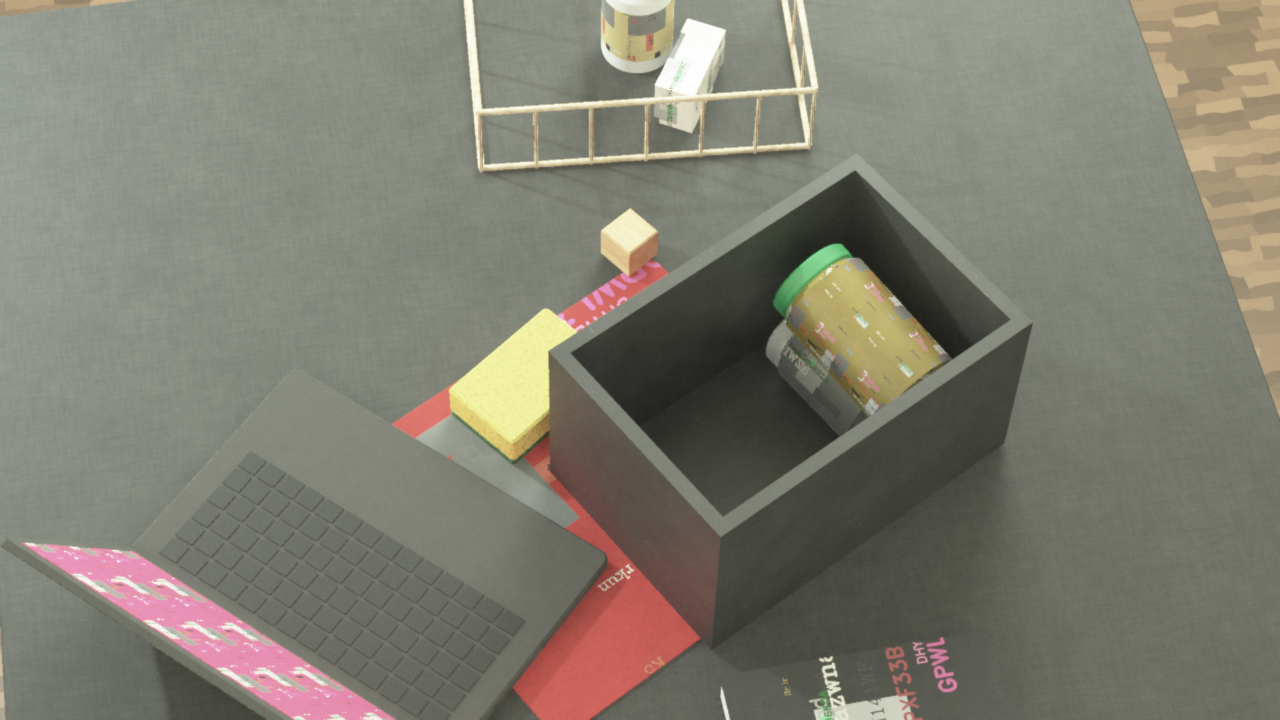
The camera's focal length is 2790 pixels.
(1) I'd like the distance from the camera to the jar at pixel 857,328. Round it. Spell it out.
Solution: Two hundred nine centimetres
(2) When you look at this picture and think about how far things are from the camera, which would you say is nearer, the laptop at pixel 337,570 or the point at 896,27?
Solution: The laptop at pixel 337,570
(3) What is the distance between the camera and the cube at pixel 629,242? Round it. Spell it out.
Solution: Two hundred twenty-seven centimetres
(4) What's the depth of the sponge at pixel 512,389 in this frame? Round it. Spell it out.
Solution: Two hundred nineteen centimetres
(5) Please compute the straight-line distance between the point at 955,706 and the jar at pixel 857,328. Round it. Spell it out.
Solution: Twenty-nine centimetres
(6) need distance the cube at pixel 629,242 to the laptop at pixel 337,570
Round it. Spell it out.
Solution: Thirty-seven centimetres
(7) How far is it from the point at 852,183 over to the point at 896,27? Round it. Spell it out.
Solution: Thirty-four centimetres
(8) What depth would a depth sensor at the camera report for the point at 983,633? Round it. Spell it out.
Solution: Two hundred eight centimetres
